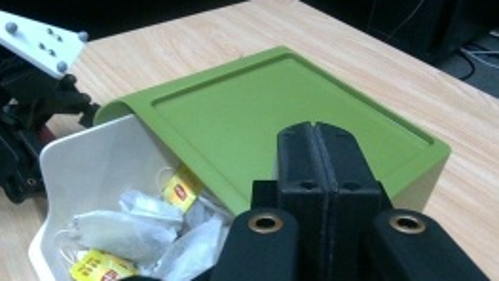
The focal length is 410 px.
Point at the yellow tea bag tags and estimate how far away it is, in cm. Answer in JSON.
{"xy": [99, 266], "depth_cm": 24.3}
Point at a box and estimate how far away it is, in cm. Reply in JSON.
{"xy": [73, 169], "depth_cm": 22.7}
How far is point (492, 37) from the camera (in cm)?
204.1
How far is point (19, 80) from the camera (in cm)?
27.4
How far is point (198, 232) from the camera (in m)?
0.23
